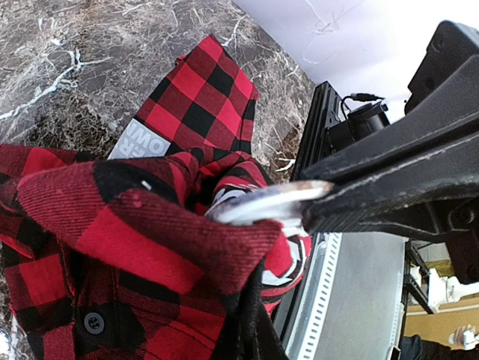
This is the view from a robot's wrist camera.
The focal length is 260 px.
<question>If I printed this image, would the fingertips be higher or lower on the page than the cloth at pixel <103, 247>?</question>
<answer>lower</answer>
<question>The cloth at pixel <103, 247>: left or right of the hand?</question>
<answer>left</answer>
